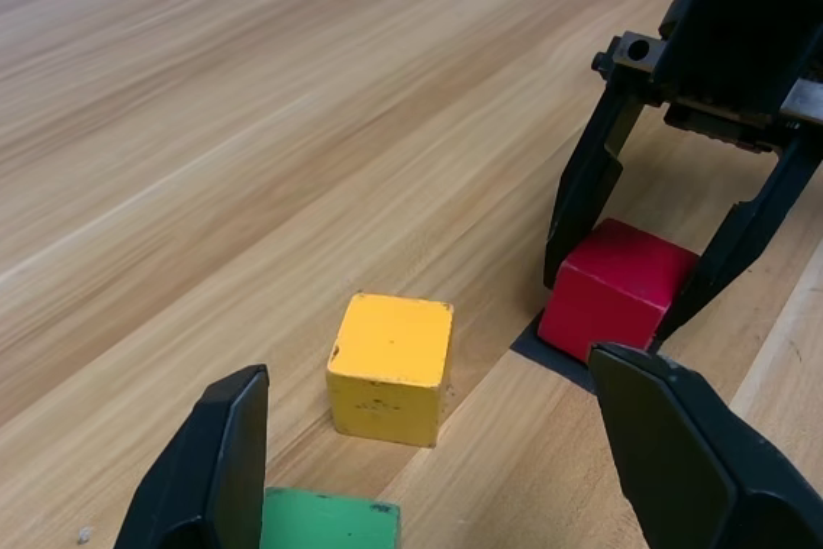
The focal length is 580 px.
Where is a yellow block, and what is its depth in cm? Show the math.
Position in the image: (390, 355)
Edges: (377, 437), (399, 297)
Apparent size = √((399 − 377)² + (437 − 297)²) = 142 px
Real size ≈ 5.4 cm
Depth = focal length × real size / apparent size = 580 × 5.4 / 142 = 22.1 cm
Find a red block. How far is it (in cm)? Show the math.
Position in the image: (617, 283)
Edges: (577, 357), (645, 233)
Apparent size = √((645 − 577)² + (357 − 233)²) = 141 px
Real size ≈ 5.6 cm
Depth = focal length × real size / apparent size = 580 × 5.6 / 141 = 23.0 cm
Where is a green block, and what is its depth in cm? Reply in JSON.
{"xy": [319, 535], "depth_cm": 15.6}
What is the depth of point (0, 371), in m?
0.257
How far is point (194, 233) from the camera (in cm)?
31.2
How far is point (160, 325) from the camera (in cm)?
27.0
